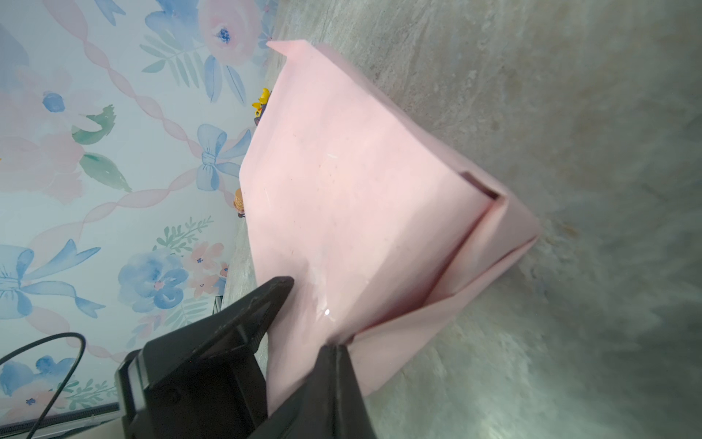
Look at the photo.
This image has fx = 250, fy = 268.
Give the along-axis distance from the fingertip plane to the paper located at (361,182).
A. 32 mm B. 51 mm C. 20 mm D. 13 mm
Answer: A
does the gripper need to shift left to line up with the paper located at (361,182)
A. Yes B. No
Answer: B
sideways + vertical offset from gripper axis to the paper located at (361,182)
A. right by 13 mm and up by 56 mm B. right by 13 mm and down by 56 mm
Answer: A
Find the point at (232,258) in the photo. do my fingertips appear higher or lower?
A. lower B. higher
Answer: A
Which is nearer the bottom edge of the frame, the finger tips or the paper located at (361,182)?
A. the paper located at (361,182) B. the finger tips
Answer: B
